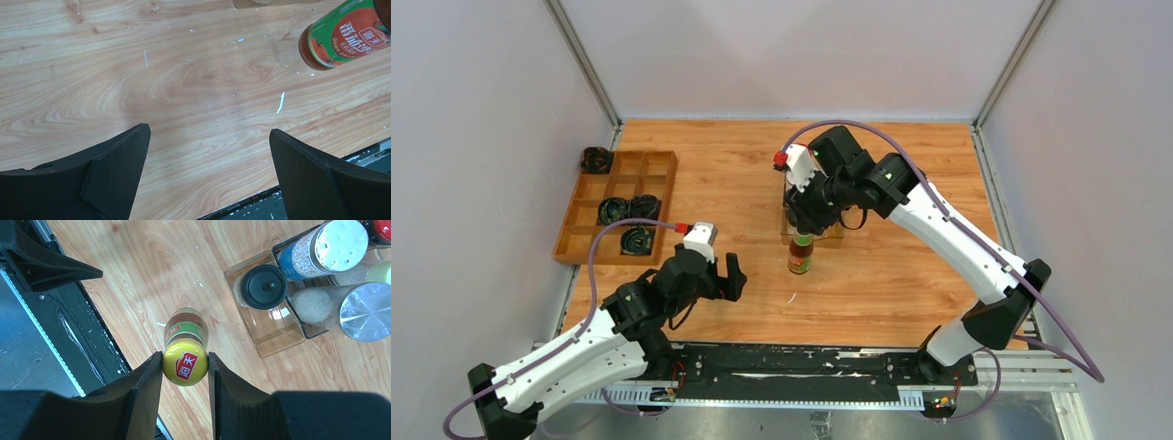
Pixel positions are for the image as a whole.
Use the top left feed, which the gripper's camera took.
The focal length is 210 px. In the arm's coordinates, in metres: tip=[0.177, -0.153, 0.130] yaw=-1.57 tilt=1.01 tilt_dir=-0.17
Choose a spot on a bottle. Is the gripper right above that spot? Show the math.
Bottle: pixel (350, 30)
Where the gripper would land: (185, 130)
Offset right in the picture ≈ 0.120 m
Offset up in the picture ≈ 0.087 m
Picture right, in the arm's axes = (cos(yaw), sin(yaw)) = (cos(-1.57), sin(-1.57)) = (0.001, -1.000)
Picture up, in the arm's axes = (-sin(yaw), cos(yaw)) = (1.000, 0.001)
Move = offset right × picture right + offset up × picture up = 0.120 × (0.001, -1.000) + 0.087 × (1.000, 0.001) = (0.087, -0.120) m
New position = tip + move = (0.177, -0.153) + (0.087, -0.120) = (0.264, -0.273) m
Length of the move = √(0.087² + (-0.120)²) = 0.148 m
Lined up (within 0.02 m)? 0.148 ≥ 0.02, so no
